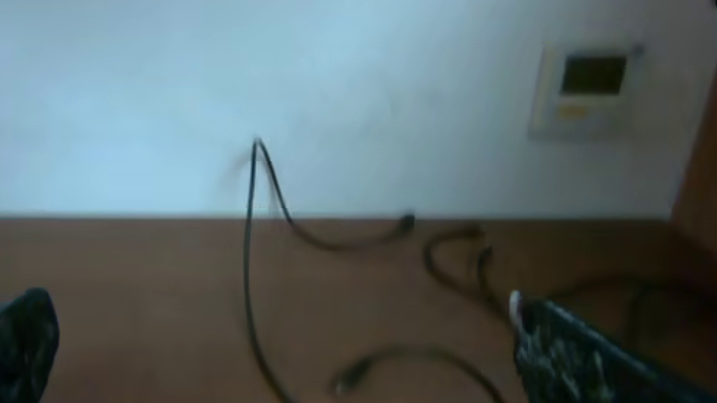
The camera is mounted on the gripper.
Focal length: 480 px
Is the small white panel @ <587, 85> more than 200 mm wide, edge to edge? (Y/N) N
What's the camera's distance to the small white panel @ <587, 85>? It's about 626 mm away.
